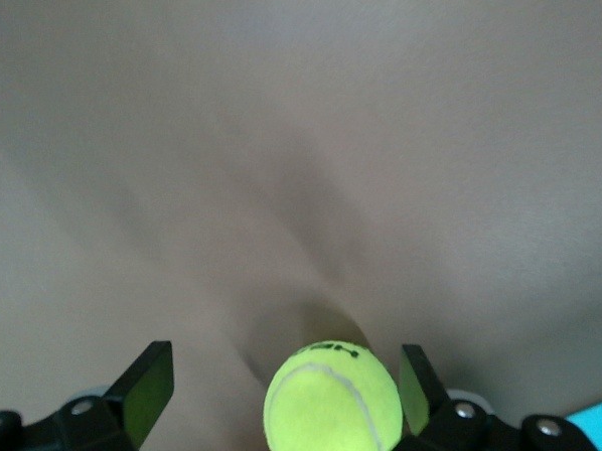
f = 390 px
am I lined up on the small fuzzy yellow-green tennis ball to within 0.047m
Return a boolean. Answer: True
